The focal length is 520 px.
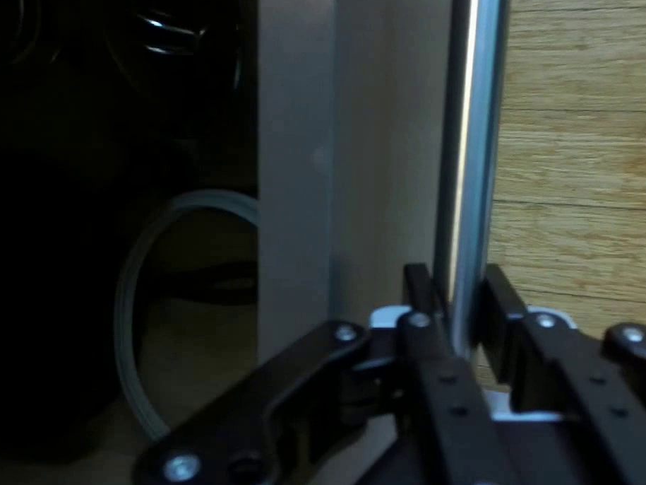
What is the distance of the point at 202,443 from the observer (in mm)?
88

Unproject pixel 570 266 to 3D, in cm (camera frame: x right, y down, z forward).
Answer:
(37.2, 3.6, 76.0)

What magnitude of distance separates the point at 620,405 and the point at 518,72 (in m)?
0.744

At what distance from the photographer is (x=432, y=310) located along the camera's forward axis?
13.5 centimetres

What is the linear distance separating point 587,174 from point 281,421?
2.483ft

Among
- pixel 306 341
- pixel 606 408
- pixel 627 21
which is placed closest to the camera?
pixel 606 408

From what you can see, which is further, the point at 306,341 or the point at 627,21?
the point at 627,21

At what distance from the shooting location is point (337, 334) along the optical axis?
0.392ft

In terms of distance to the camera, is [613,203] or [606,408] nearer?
[606,408]

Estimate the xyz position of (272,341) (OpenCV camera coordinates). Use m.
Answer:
(-0.016, 0.031, 0.163)

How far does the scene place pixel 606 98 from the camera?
70.5 cm

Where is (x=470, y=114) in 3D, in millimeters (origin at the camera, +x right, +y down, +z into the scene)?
(41, -36, 142)

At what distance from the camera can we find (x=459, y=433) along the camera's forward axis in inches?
3.15

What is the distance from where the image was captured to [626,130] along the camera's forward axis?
0.703 meters

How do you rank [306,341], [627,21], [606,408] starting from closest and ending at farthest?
[606,408] → [306,341] → [627,21]

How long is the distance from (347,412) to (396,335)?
22 millimetres

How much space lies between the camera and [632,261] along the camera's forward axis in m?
0.729

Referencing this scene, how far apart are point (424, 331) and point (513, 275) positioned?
721 millimetres

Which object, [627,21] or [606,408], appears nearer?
[606,408]

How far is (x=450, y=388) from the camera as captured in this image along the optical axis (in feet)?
0.306

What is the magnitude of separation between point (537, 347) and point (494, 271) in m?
0.045

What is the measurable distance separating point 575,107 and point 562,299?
28.4cm

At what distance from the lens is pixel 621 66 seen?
69.1cm
